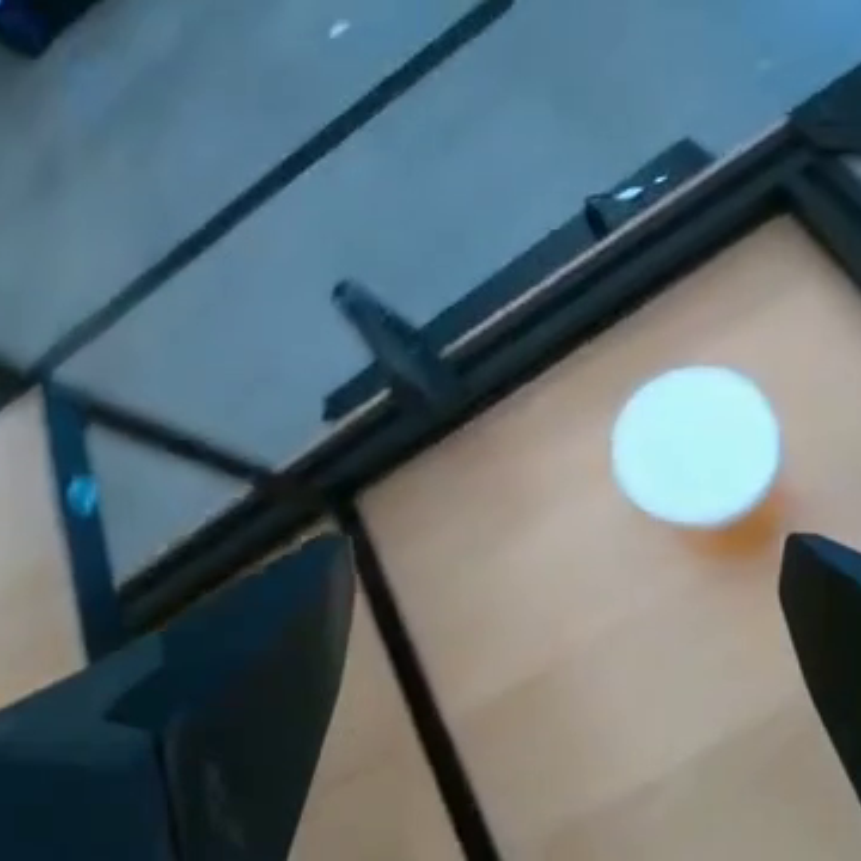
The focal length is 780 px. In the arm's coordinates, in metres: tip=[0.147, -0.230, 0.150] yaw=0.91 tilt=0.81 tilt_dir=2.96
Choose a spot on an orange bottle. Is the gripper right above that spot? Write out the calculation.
Orange bottle: pixel (699, 448)
Spot straight below the gripper: (764, 638)
Offset right in the picture ~ -0.003 m
Offset up in the picture ~ 0.045 m
Picture right, in the arm's axes = (cos(yaw), sin(yaw)) = (cos(0.91), sin(0.91)) = (0.614, 0.790)
Picture up, in the arm's axes = (-sin(yaw), cos(yaw)) = (-0.790, 0.614)
Move = offset right * picture right + offset up * picture up = -0.003 * (0.614, 0.790) + 0.045 * (-0.790, 0.614) = (-0.037, 0.025) m
Target = tip + move = (0.147, -0.230) + (-0.037, 0.025) = (0.110, -0.205) m
Length of the move = sqrt((-0.037)**2 + 0.025**2) = 0.045 m
Lined up (within 0.02 m)? 0.045 >= 0.02, so no
